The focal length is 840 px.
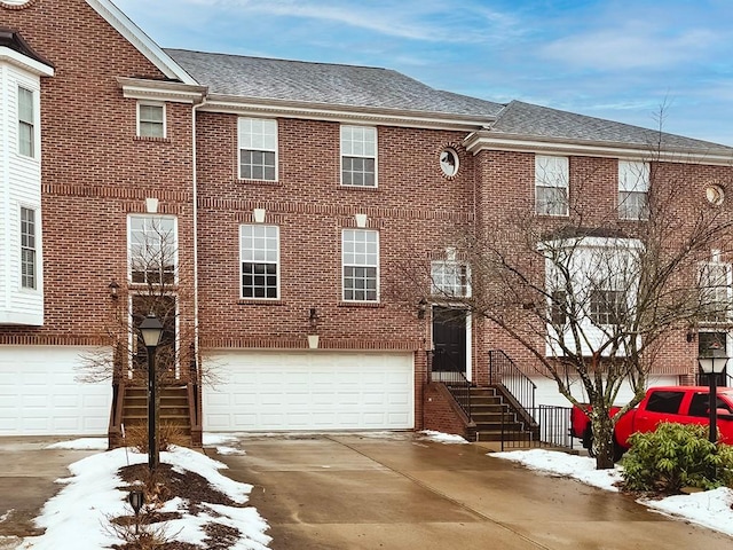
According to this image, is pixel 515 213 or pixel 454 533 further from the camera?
pixel 515 213

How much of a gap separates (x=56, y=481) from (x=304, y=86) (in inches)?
527

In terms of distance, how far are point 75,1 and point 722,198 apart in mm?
17883

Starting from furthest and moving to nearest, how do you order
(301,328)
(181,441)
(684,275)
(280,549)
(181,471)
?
(301,328) > (684,275) > (181,441) > (181,471) > (280,549)

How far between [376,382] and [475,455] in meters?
5.50

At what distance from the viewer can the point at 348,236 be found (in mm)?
21938

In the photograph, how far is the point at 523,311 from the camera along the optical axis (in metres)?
18.1

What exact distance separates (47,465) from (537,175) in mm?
14385

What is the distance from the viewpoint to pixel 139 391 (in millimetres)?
18328

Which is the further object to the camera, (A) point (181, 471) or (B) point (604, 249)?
(B) point (604, 249)

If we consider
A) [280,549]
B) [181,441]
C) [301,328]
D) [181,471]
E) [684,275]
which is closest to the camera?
[280,549]

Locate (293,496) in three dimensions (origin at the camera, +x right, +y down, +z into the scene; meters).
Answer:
(-1.03, 3.15, 11.96)

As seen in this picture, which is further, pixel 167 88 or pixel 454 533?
pixel 167 88

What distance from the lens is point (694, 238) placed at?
13.7 metres

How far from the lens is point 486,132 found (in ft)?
71.7

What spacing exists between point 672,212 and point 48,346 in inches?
611

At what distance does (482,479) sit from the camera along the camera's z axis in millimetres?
14070

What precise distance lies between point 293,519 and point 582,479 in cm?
593

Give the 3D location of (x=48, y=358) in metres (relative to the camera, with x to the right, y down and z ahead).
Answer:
(-7.22, 1.89, 19.12)

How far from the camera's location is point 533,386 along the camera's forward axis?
20562 millimetres

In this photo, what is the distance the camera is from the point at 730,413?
573 inches

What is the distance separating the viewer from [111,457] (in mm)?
13453

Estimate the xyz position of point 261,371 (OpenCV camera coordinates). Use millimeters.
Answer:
(-2646, 2444, 21250)
